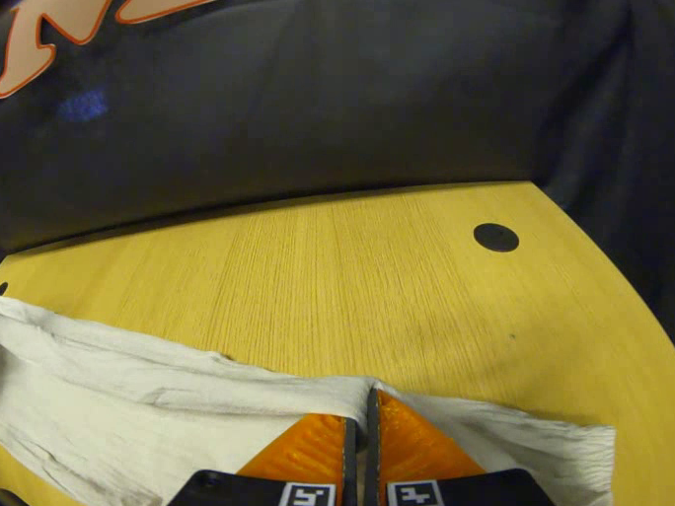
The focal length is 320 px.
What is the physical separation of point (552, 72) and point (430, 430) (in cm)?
56.1

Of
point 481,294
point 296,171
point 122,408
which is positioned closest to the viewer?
point 122,408

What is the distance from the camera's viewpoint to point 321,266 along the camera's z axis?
0.364 meters

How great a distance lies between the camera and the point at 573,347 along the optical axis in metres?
0.232

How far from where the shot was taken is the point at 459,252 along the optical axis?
14.21 inches

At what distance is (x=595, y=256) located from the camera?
1.079ft

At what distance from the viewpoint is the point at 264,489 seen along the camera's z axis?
60 mm

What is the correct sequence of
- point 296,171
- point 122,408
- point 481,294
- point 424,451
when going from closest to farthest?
point 424,451 < point 122,408 < point 481,294 < point 296,171

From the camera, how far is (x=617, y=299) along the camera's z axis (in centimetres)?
26.6

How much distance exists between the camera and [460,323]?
0.919ft

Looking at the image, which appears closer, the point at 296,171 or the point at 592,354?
the point at 592,354

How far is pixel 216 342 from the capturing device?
0.287 metres

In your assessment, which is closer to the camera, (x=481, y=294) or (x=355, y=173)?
(x=481, y=294)

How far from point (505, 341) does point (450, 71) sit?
1.266 feet

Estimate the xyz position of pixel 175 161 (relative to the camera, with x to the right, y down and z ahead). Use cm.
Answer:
(-23.6, -15.1, 39.7)

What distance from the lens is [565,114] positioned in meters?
0.396

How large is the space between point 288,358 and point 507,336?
0.677 ft

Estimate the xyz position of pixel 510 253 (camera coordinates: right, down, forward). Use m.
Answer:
(0.213, 0.000, 0.350)

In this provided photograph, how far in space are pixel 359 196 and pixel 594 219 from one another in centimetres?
51.0

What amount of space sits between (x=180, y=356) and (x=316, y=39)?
41.0 cm

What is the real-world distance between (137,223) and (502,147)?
634mm

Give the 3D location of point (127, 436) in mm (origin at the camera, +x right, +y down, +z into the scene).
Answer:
(-158, 148, 154)

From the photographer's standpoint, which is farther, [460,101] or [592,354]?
[460,101]
